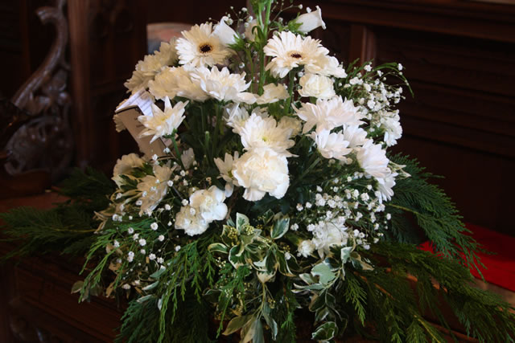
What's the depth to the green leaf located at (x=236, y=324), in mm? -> 1156 millimetres.
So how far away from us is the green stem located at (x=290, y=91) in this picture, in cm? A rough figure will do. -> 122 centimetres.
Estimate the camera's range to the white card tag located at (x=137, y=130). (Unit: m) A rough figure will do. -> 1.26 metres.
